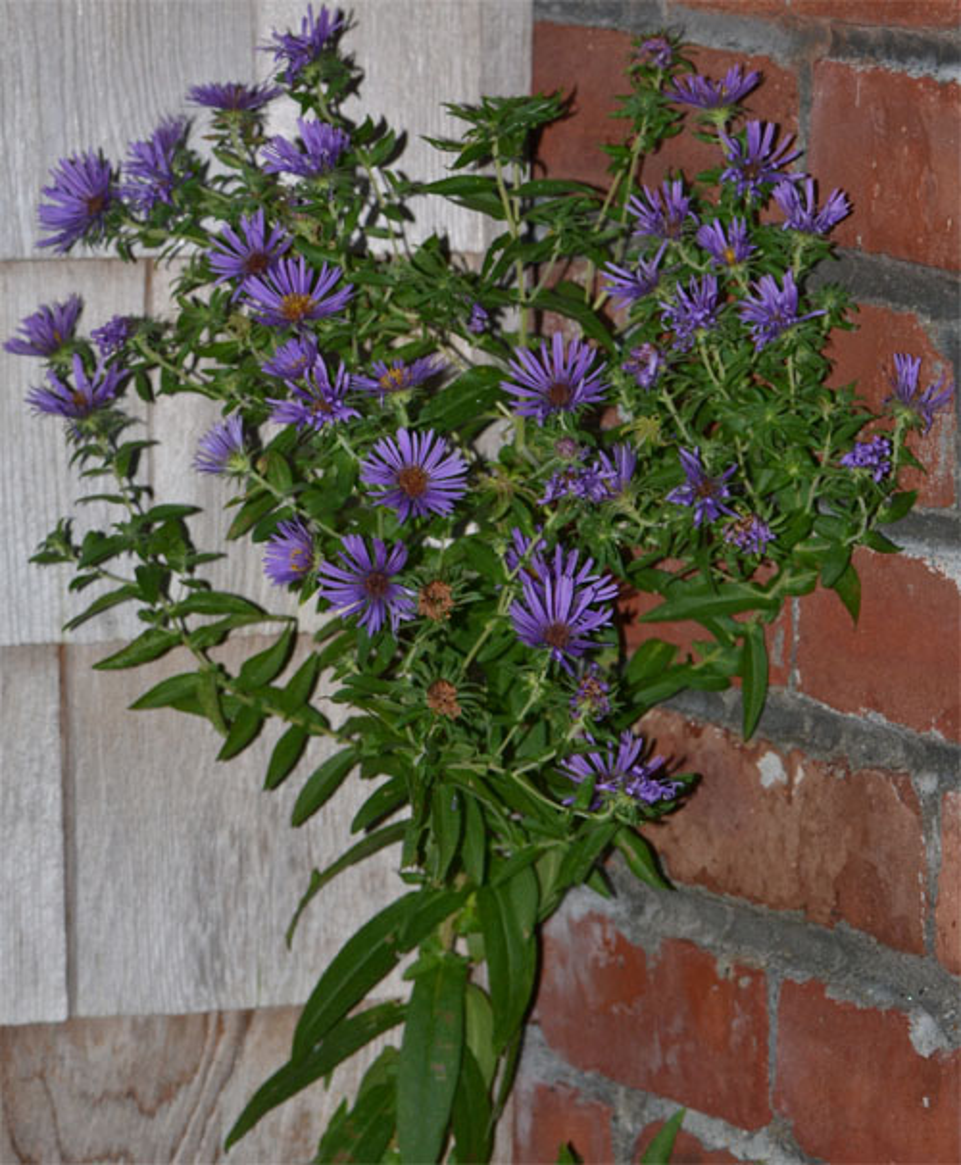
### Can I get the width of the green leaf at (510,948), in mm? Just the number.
25

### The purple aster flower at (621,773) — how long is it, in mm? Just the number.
55

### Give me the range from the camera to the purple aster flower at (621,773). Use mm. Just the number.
1093

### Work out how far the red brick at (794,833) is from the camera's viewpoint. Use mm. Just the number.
1171

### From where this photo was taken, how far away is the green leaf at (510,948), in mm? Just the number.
1171

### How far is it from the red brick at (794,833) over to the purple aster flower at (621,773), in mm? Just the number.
125

